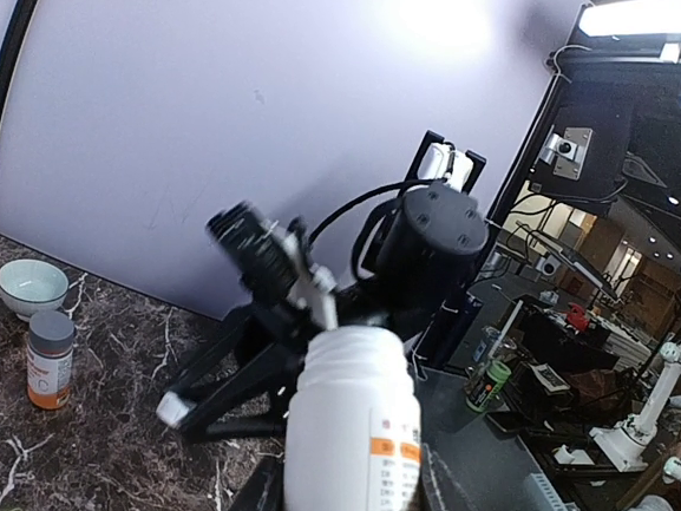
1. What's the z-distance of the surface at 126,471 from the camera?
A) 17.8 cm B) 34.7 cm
B)
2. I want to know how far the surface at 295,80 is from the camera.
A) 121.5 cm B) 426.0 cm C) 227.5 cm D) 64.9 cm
D)
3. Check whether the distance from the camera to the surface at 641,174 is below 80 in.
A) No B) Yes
A)
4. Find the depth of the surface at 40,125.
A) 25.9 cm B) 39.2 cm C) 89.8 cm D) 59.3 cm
D)
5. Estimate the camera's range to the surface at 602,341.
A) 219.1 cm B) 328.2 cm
B)
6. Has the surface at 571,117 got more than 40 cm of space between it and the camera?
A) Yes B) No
A)
